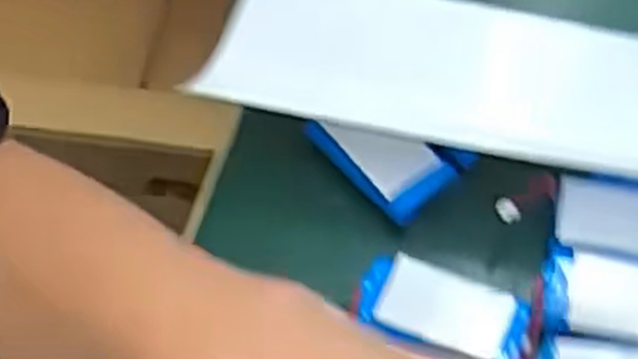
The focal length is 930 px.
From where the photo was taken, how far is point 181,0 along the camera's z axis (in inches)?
36.73

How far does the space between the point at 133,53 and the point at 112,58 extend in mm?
23

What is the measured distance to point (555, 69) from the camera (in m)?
0.419

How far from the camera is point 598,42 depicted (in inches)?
16.58

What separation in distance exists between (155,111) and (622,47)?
15.81 inches

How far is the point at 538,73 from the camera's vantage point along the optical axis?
1.375 ft

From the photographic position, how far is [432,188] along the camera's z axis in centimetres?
40.0

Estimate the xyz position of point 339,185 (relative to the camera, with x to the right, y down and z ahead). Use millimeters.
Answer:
(9, 3, 411)

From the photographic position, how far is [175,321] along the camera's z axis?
287 mm

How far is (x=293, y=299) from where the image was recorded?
0.283m

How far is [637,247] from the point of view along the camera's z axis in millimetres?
376

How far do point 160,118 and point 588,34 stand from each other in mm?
380

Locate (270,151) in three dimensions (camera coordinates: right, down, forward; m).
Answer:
(-0.021, -0.013, 0.421)

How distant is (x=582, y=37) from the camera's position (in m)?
0.423

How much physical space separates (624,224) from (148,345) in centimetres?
20.5

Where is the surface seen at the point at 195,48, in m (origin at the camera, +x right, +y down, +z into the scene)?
(-0.124, -0.132, 0.960)

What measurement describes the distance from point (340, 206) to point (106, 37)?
0.618m

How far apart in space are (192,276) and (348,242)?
0.407 ft
